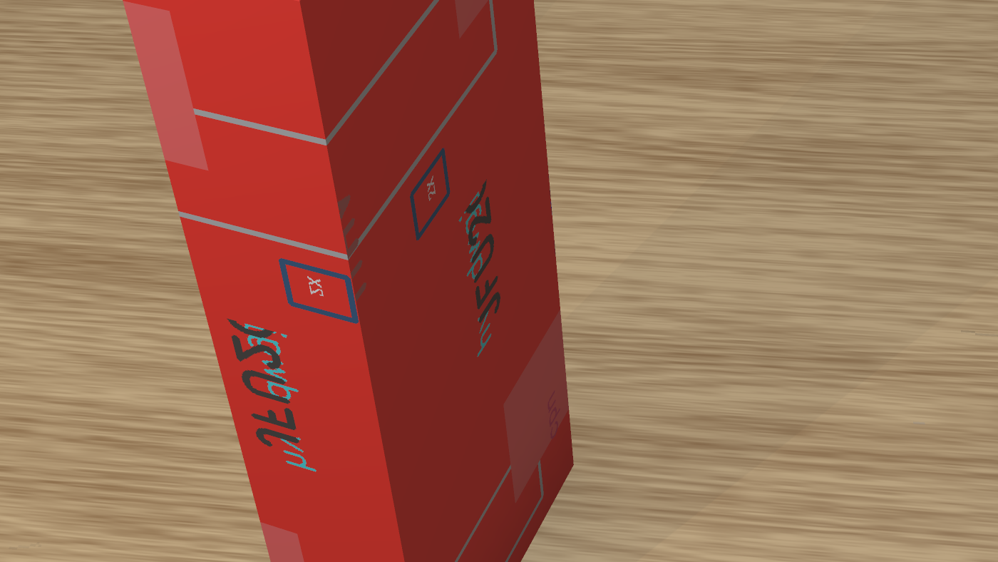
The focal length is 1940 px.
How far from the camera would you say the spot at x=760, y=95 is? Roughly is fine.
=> 61 cm
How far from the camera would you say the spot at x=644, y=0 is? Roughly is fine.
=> 65 cm
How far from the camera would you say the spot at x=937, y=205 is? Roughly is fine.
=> 57 cm
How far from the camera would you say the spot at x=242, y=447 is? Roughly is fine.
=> 41 cm
